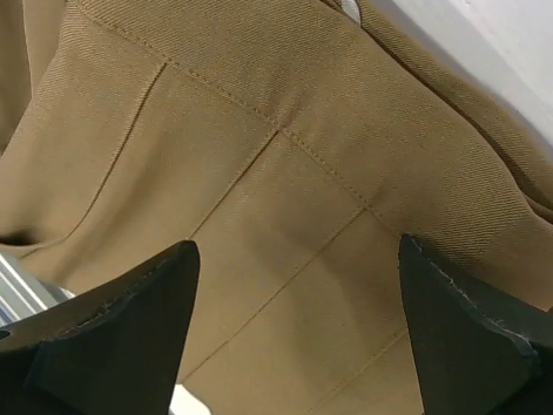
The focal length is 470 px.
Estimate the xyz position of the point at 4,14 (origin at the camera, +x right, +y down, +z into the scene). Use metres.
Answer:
(-0.116, -0.083, 0.203)

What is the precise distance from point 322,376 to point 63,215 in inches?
4.99

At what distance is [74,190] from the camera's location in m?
0.189

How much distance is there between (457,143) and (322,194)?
0.152 feet

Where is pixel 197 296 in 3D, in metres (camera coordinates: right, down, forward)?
(-0.032, 0.036, 0.197)

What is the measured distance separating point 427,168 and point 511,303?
0.055 meters

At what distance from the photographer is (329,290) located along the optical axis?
17.3 cm

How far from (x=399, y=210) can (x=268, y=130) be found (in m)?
0.049

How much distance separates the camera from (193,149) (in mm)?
162

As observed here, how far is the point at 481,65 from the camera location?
0.142 m

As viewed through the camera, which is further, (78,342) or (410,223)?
(410,223)

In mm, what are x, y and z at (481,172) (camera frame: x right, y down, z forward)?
(58, -10, 127)

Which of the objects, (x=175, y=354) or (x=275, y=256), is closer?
(x=175, y=354)

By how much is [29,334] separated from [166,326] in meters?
0.043

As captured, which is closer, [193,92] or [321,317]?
[193,92]

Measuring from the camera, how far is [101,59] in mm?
149

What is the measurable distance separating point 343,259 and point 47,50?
139 mm

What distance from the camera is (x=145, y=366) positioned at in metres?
0.106

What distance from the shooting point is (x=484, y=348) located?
7.5 centimetres

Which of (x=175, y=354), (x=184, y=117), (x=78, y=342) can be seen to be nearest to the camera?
(x=78, y=342)

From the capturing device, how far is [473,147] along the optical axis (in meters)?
0.126

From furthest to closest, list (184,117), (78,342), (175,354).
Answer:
(184,117) > (175,354) > (78,342)

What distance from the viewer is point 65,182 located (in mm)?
188
